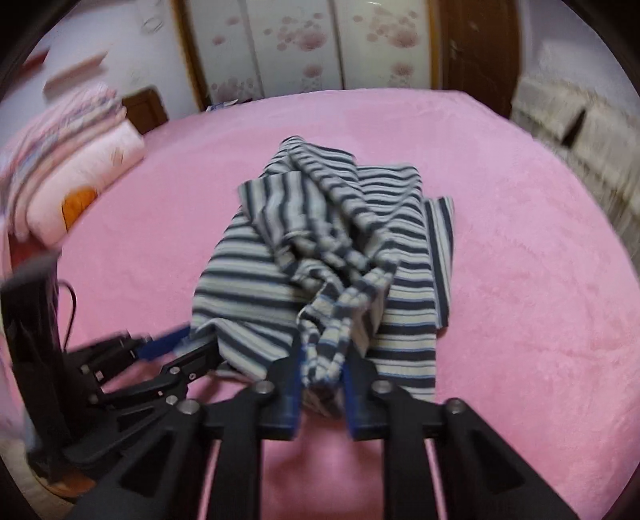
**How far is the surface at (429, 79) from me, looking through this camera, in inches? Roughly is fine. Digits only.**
57

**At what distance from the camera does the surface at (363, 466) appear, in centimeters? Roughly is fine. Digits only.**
13

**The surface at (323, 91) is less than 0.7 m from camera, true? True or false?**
false

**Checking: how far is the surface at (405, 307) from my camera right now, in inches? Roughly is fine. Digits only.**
7

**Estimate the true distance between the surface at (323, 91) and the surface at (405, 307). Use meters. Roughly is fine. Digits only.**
1.44

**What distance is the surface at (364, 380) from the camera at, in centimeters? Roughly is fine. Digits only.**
9

